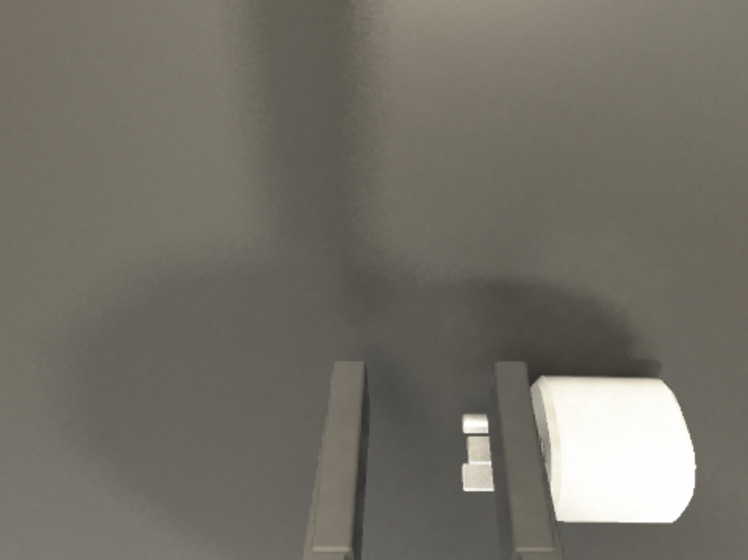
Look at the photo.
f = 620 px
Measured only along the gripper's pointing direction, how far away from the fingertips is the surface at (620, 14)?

About 1.3 cm.

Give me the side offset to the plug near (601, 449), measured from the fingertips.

3.7 cm to the right.

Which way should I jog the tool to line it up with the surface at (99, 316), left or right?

Left.

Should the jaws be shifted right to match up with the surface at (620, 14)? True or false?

True.

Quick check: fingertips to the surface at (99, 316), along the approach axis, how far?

About 1.4 cm.

